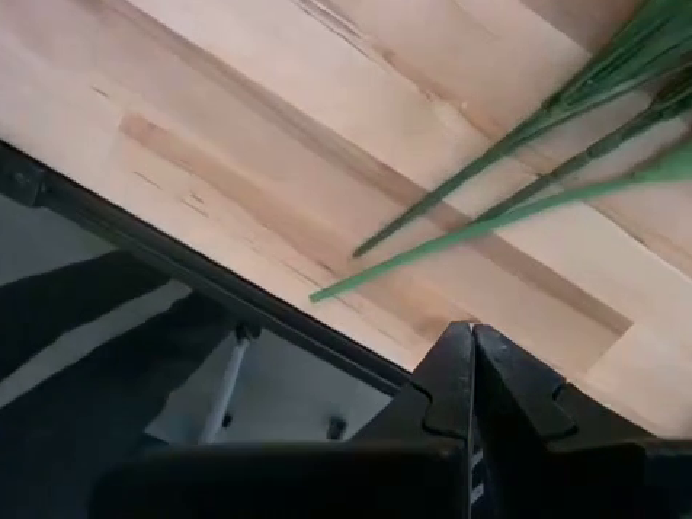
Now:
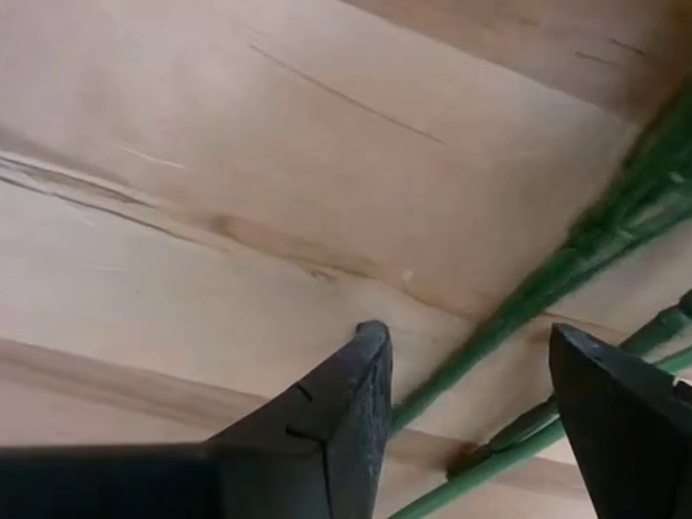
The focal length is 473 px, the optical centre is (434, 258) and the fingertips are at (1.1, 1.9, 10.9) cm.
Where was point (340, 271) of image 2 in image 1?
[434, 94]
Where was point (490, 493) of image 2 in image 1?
[465, 253]
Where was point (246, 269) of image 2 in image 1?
[392, 81]
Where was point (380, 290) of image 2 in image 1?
[450, 109]
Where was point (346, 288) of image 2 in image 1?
[435, 105]
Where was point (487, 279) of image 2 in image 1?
[503, 113]
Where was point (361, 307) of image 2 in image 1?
[439, 118]
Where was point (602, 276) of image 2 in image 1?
[557, 133]
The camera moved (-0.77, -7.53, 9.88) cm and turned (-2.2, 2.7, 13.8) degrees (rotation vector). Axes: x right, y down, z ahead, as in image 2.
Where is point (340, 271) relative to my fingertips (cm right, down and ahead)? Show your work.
Match in image 1: (434, 94)
Lens distortion: small
Corrected for the turn = (434, 94) rotated by (2.2, -2.7, -13.8) degrees = (370, 81)
Shift in y = 81 - 271 = -190 px
Pixels from centre = 81 - 258 = -177 px
Depth = (focal length * move down - pixels from centre * move ahead) / shift = (473 * (-7.53) - (-177) * 9.88) / (-190) = (-3561.69 - (-1748.76)) / (-190) = -1812.93 / (-190) = 9.5 cm
Right of the camera = (x - centre x) * depth / focal length = (340 - 434) * 9.5 / 473 = -1.9 cm
Down from the camera = (y - centre y) * depth / focal length = (271 - 258) * 9.5 / 473 = 0.3 cm
From the fingertips = (right, down, depth) - fingertips = (-1.9, 0.3, 9.5) - (1.1, 1.9, 10.9) = (-3.0, -1.6, -1.4) cm
If I closed now, would that point be between the fingertips? no
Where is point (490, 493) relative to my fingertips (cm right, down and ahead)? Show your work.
Match in image 1: (465, 253)
Lens distortion: small
Corrected for the turn = (465, 253) rotated by (2.2, -2.7, -13.8) degrees = (439, 230)
Shift in y = 230 - 493 = -263 px
Pixels from centre = 230 - 258 = -28 px
Depth = (focal length * move down - pixels from centre * move ahead) / shift = (473 * (-7.53) - (-28) * 9.88) / (-263) = (-3561.69 - (-276.64)) / (-263) = -3285.05 / (-263) = 12.5 cm
Right of the camera = (x - centre x) * depth / focal length = (490 - 434) * 12.5 / 473 = 1.5 cm
Down from the camera = (y - centre y) * depth / focal length = (493 - 258) * 12.5 / 473 = 6.2 cm
From the fingertips = (right, down, depth) - fingertips = (1.5, 6.2, 12.5) - (1.1, 1.9, 10.9) = (0.4, 4.3, 1.6) cm
If I closed now, would that point be between the fingertips? no
